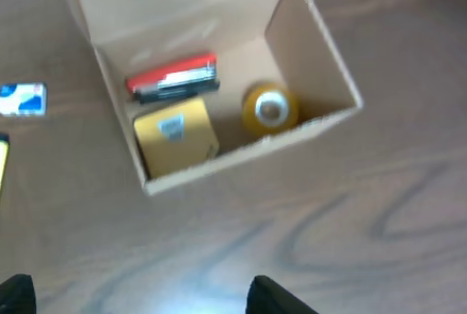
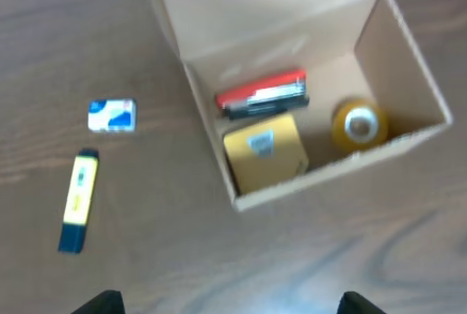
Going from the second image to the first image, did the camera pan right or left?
Right.
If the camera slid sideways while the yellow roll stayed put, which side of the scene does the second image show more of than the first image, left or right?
Left.
